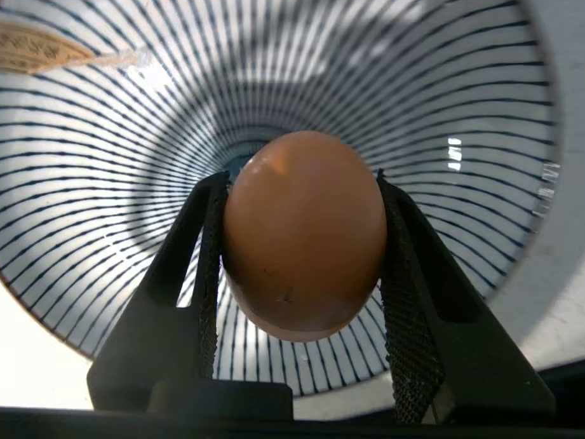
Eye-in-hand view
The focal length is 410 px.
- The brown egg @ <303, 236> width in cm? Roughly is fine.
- Roughly 4 centimetres.
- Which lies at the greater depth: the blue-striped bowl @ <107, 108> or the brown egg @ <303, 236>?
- The blue-striped bowl.
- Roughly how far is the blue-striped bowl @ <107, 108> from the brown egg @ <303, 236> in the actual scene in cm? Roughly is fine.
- Roughly 8 centimetres.
